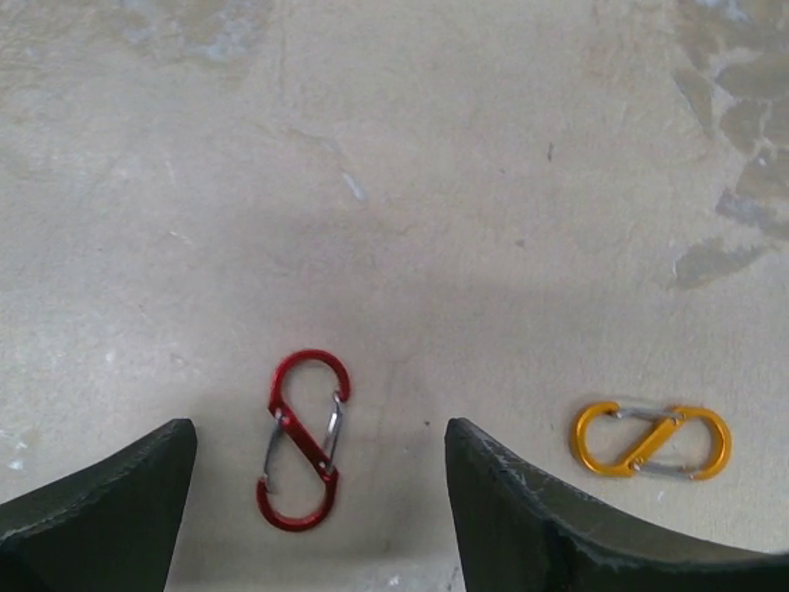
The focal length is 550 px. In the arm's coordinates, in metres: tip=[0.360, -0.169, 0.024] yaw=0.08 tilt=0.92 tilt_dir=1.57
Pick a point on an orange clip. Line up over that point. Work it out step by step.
Orange clip: at (651, 440)
Where the gripper would land: (317, 428)
Gap right in the image ≈ 0.100 m
Gap up in the image ≈ -0.005 m
Image right, in the arm's axes = (cos(yaw), sin(yaw)) = (cos(0.08), sin(0.08)) = (0.997, 0.080)
Image up, in the arm's axes = (-sin(yaw), cos(yaw)) = (-0.080, 0.997)
Move = gap right · image right + gap up · image up = 0.100 · (0.997, 0.080) + (-0.005) · (-0.080, 0.997) = (0.100, 0.003) m
Goal = tip + move = (0.360, -0.169) + (0.100, 0.003) = (0.460, -0.166) m
Length of the move = √(0.100² + 0.003²) = 0.100 m
Lined up to begin with (within 0.02 m)? 0.100 ≥ 0.02, so no
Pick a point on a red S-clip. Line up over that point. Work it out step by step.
Red S-clip: at (305, 440)
Where the gripper would land: (317, 428)
Gap right in the image ≈ -0.003 m
Gap up in the image ≈ -0.004 m
Image right, in the arm's axes = (cos(yaw), sin(yaw)) = (cos(0.08), sin(0.08)) = (0.997, 0.080)
Image up, in the arm's axes = (-sin(yaw), cos(yaw)) = (-0.080, 0.997)
Move = gap right · image right + gap up · image up = -0.003 · (0.997, 0.080) + (-0.004) · (-0.080, 0.997) = (-0.003, -0.004) m
Goal = tip + move = (0.360, -0.169) + (-0.003, -0.004) = (0.357, -0.173) m
Length of the move = √((-0.003)² + (-0.004)²) = 0.005 m
Lined up to begin with (within 0.02 m)? 0.005 < 0.02, so yes
